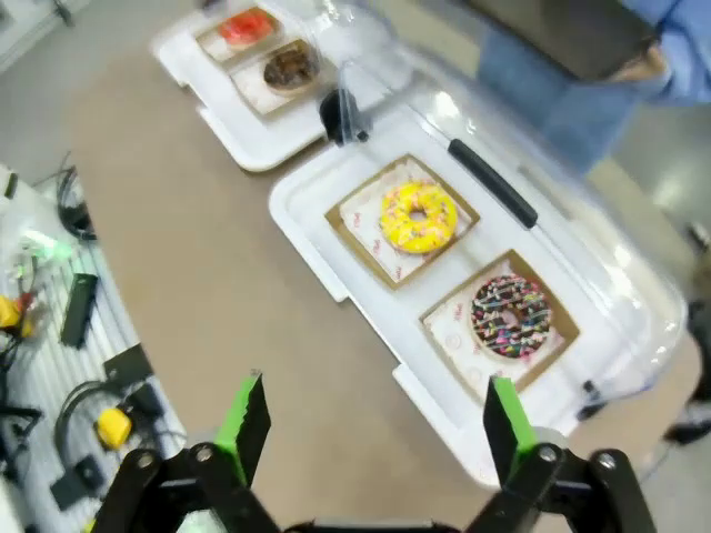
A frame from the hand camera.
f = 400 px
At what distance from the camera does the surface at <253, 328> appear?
Close to 473 millimeters.
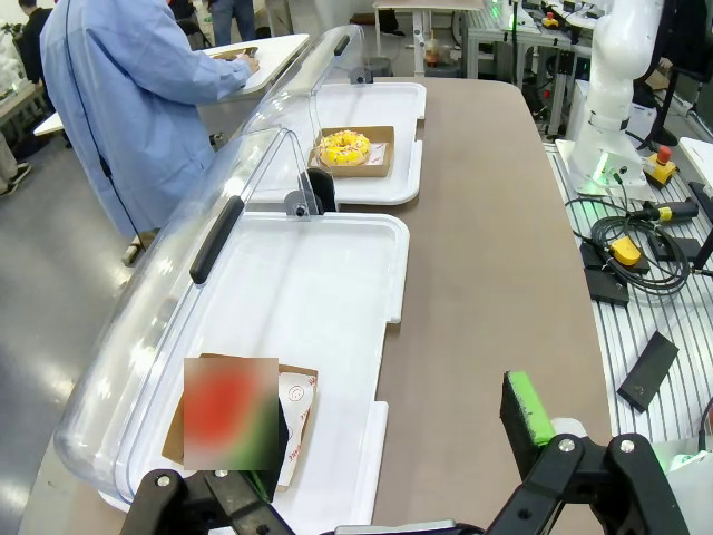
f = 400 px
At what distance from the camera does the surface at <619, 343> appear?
Close to 620 millimeters.
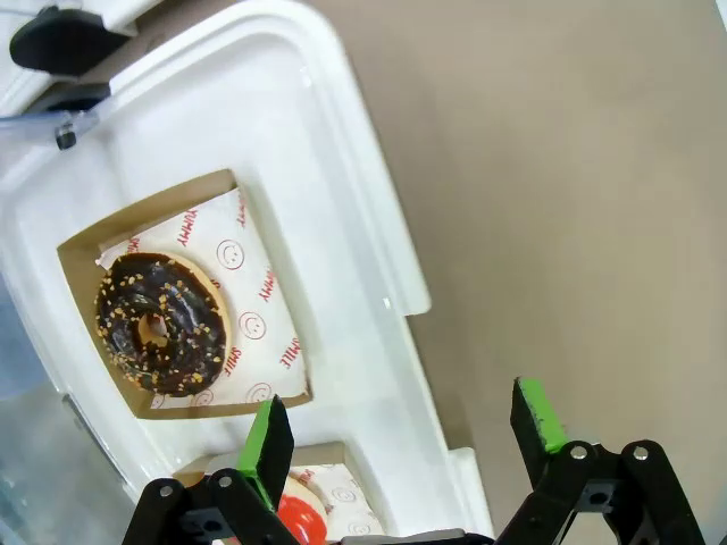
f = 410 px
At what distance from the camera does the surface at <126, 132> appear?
Close to 198 millimeters.
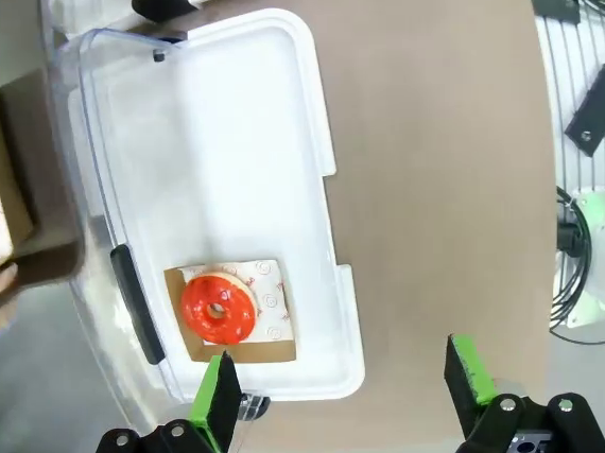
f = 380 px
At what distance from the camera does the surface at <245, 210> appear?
Close to 402 millimeters.
